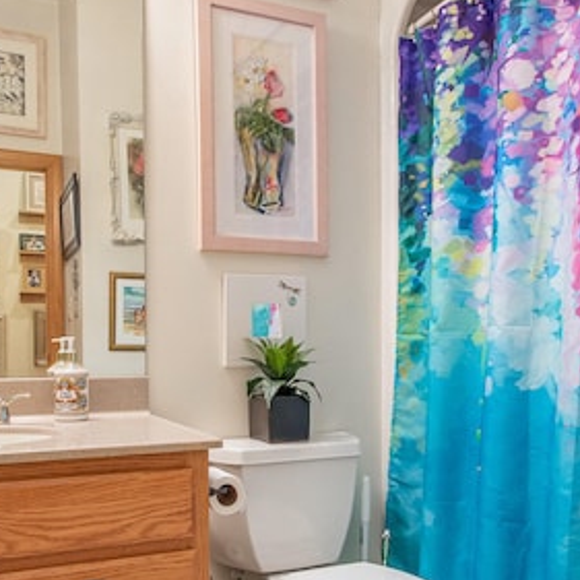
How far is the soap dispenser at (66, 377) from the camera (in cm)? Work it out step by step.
Opposite edges: (67, 335), (70, 419)
True size ≈ 20.5 cm
Size in the image = √((70 - 67)² + (419 - 335)²) = 84 px
Focal length ≈ 600 px
Depth = focal length × true size / size in the image = 600 × 20.5 / 84 = 146.4 cm
